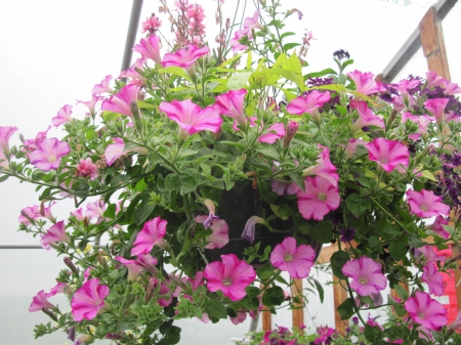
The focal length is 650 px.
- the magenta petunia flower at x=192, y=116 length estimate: 0.063 m
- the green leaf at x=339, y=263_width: 0.022 m
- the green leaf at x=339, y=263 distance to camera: 0.774 m
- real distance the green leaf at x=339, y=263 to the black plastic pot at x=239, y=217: 0.133 m
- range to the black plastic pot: 0.764 m
